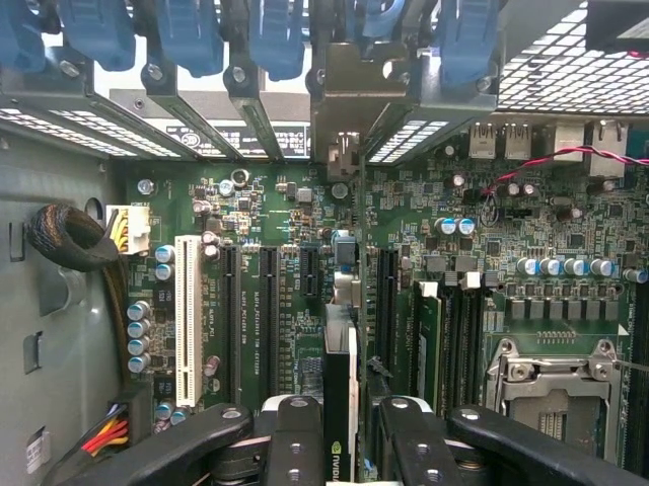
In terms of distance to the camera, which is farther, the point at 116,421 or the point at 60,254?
the point at 116,421

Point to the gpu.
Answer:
(339, 376)

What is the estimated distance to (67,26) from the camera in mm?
83

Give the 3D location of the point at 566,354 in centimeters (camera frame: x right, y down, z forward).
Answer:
(13.4, 5.9, 21.8)

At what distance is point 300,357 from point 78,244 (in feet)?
0.390

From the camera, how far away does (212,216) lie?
0.208m

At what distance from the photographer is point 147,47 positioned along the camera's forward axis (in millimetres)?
93

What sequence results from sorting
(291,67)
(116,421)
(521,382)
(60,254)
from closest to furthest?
(291,67)
(60,254)
(116,421)
(521,382)

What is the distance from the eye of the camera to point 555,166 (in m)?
0.201

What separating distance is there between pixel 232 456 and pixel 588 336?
0.210m

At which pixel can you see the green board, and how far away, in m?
(275, 201), 0.209 m

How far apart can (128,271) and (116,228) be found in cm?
3.6

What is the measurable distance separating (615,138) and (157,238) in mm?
227

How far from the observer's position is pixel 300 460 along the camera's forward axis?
8.0 centimetres

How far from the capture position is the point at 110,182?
0.201 meters

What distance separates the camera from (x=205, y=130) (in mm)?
140

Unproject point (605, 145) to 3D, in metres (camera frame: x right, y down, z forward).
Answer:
(0.131, -0.047, 0.183)

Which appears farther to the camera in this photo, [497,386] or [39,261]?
[497,386]

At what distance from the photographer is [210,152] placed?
207mm
